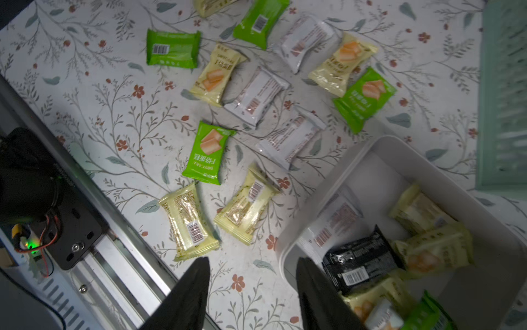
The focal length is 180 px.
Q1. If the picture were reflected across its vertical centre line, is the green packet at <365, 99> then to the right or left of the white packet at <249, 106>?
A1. Left.

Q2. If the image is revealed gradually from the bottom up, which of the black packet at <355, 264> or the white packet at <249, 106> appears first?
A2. The black packet.

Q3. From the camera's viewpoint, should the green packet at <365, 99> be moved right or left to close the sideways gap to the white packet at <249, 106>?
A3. Left.

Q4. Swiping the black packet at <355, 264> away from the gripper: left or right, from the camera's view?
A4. Right.

